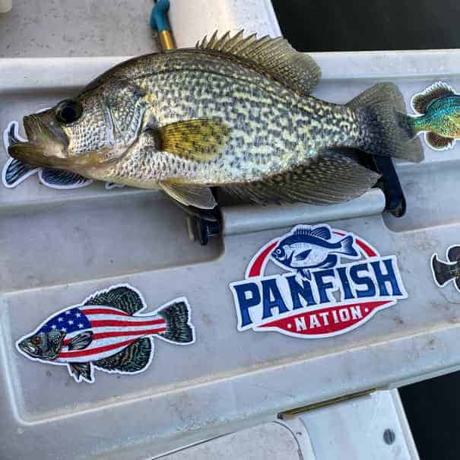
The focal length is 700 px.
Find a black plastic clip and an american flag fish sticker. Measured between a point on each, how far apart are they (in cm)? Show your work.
Black plastic clip: at (387, 182), depth ≈ 49.3 cm
American flag fish sticker: at (107, 333), depth ≈ 41.1 cm
Difference in the image plane ≈ 20.4 cm
Depth difference = 49.3 − 41.1 = 8.2 cm
Straight-line distance = √(difference in the image plane² + depth difference²) = √(20.4² + 8.2²) = 22.0 cm
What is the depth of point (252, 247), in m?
0.457
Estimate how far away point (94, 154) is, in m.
0.423
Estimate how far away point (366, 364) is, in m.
0.444
